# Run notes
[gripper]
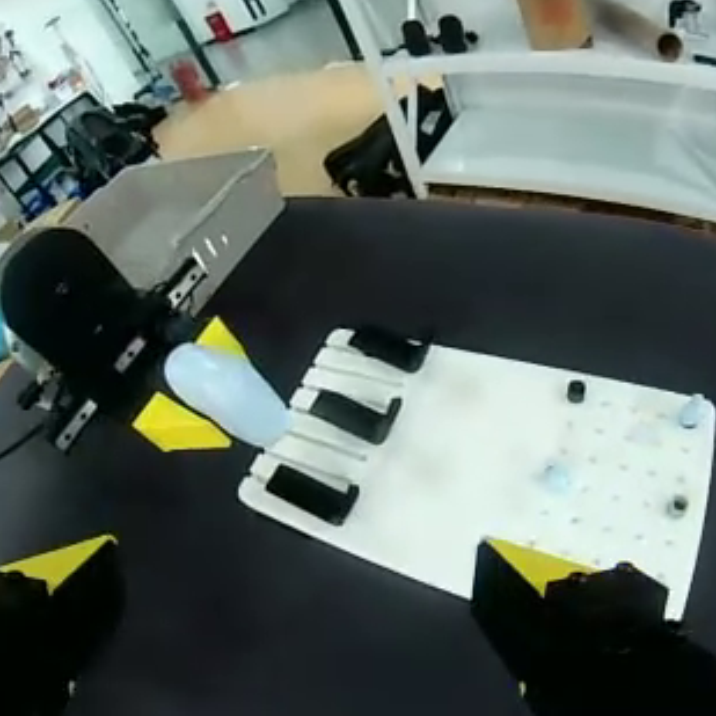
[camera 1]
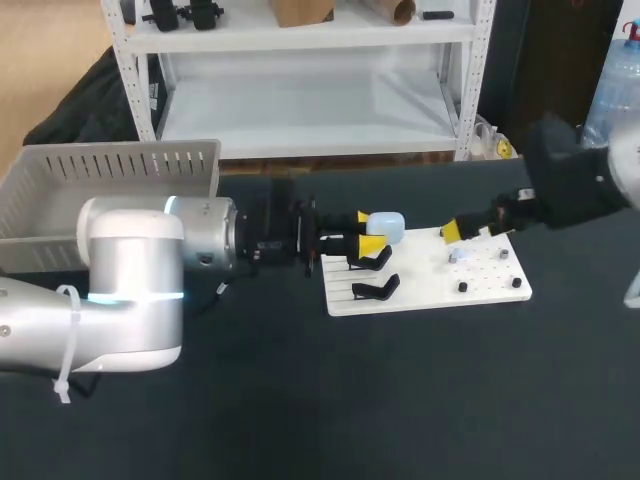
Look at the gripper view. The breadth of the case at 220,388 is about twenty-eight millimetres.
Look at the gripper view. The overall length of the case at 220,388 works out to fifty-seven millimetres.
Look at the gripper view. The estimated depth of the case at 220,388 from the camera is one hundred eighty-nine millimetres.
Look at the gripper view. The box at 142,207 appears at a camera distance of seven hundred nineteen millimetres.
